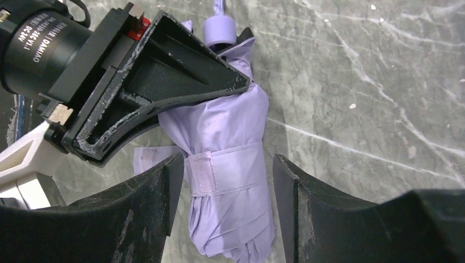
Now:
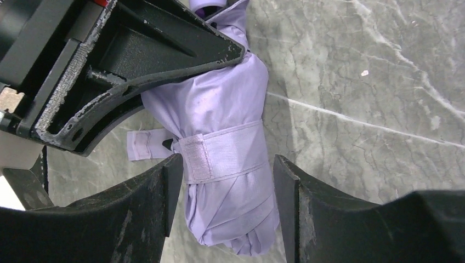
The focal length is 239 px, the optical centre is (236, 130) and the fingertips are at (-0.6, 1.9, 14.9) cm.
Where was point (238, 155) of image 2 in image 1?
[240, 172]
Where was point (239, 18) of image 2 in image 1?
[246, 54]
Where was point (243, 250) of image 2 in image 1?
[242, 258]
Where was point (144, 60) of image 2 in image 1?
[165, 86]
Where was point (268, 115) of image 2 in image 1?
[268, 139]
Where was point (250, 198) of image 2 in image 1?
[250, 211]
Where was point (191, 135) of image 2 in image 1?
[200, 152]
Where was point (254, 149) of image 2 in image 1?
[255, 167]
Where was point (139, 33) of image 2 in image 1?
[163, 63]
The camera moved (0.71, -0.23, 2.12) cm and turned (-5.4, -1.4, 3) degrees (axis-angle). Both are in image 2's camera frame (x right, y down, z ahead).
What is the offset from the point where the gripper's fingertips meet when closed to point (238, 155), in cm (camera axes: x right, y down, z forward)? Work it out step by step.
Match in image 1: (240, 172)
Lens distortion: small
Corrected for the turn = (240, 172) rotated by (5.4, 1.4, -3) degrees = (247, 149)
Parallax in x = 247 - 238 = 9 px, too small to triangulate
Estimated depth ~ 14.8 cm
Right of the camera = (x - centre x) * depth / focal length = (238 - 236) * 14.8 / 239 = 0.1 cm
Down from the camera = (y - centre y) * depth / focal length = (155 - 130) * 14.8 / 239 = 1.5 cm
Offset = (right, down, depth) - fingertips = (0.1, 1.5, 14.8) - (-0.6, 1.9, 14.9) = (0.7, -0.4, -0.1) cm
Between the fingers? yes
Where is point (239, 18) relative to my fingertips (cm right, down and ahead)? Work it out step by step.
Match in image 1: (246, 54)
Lens distortion: small, but there's too little parallax to triangulate reliably
Estimated depth ~ 16.0 cm
Right of the camera = (x - centre x) * depth / focal length = (239 - 236) * 16.0 / 239 = 0.2 cm
Down from the camera = (y - centre y) * depth / focal length = (18 - 130) * 16.0 / 239 = -7.5 cm
Offset = (right, down, depth) - fingertips = (0.2, -7.5, 16.0) - (-0.6, 1.9, 14.9) = (0.8, -9.4, 1.1) cm
Between the fingers? no
